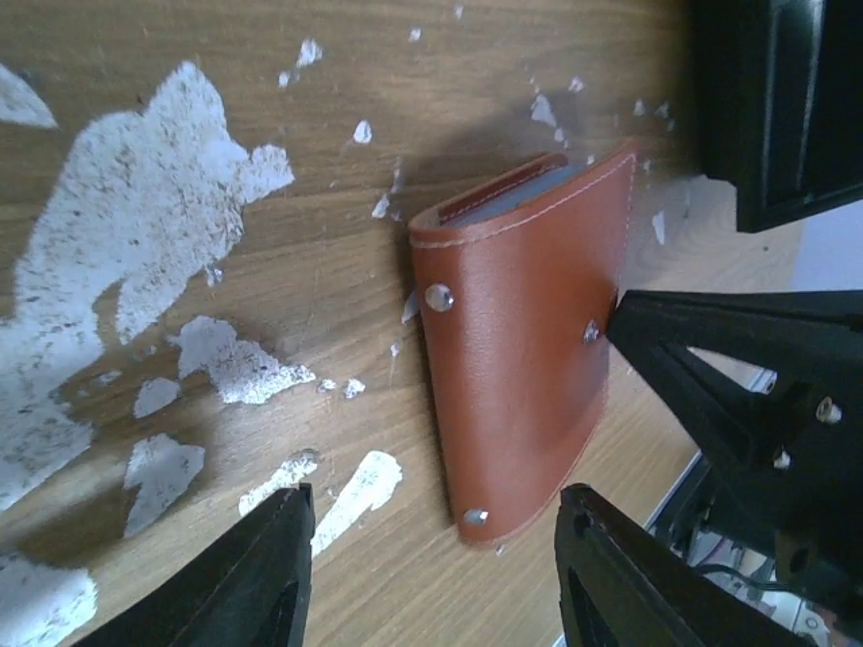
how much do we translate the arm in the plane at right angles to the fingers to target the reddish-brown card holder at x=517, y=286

1 inch to the right / 1 inch up.

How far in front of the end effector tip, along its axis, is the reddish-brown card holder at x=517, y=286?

2 inches.

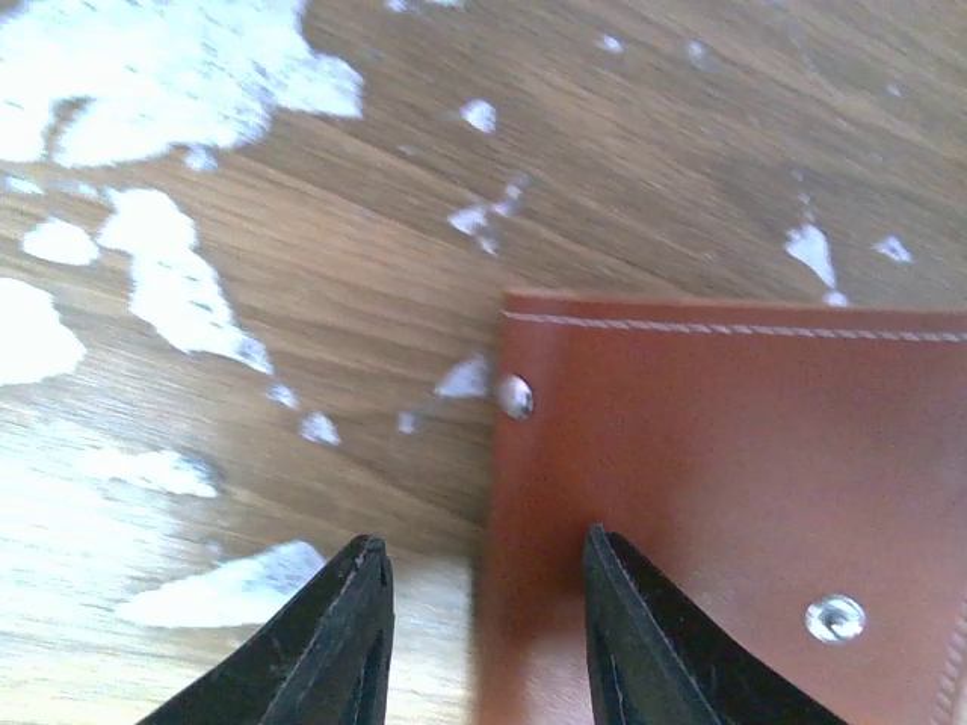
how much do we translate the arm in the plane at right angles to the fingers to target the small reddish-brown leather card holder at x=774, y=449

2 inches to the right / 0 inches up.

